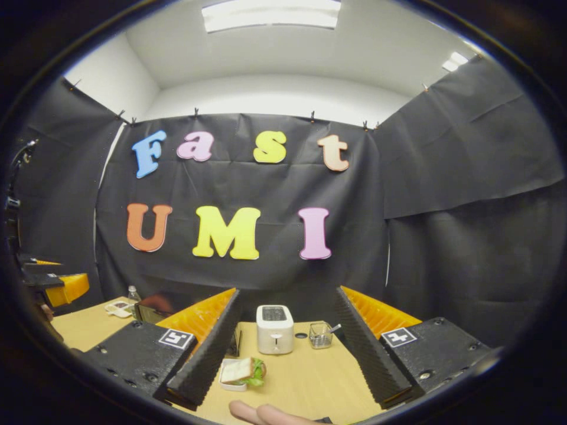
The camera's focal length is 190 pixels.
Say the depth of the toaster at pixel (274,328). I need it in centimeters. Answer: 50.2 centimeters, roughly.
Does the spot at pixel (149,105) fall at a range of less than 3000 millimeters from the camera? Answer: yes
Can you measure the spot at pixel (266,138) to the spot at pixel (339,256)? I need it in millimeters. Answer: Estimated: 915 millimeters.
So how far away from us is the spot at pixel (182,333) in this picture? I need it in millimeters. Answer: It's about 64 millimeters away.
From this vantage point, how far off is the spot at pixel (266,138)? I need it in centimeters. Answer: 112.2 centimeters.
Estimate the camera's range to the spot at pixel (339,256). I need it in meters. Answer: Its depth is about 0.984 meters.
